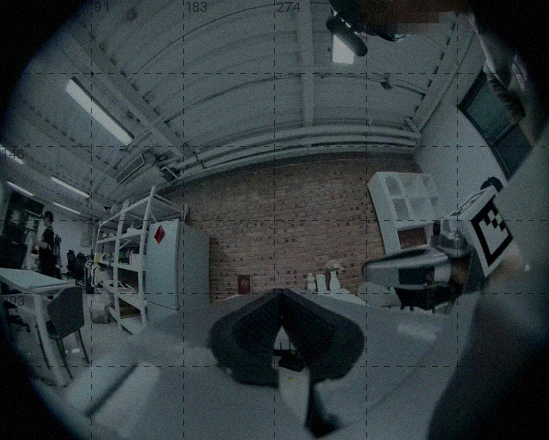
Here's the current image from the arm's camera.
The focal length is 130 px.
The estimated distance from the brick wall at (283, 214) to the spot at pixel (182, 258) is 1.18 meters.
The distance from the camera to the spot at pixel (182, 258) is 1.05 meters.
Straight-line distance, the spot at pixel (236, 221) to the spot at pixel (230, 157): 0.88 meters.
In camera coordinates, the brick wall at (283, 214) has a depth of 1.54 meters.
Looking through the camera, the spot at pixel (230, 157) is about 1.61 meters away.
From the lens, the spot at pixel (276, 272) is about 1.37 meters away.
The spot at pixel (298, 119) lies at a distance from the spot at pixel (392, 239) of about 1.88 meters.
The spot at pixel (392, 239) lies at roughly 1.04 meters from the camera.
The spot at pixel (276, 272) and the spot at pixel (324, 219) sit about 0.81 meters from each other.
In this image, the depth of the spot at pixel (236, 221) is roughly 1.62 meters.
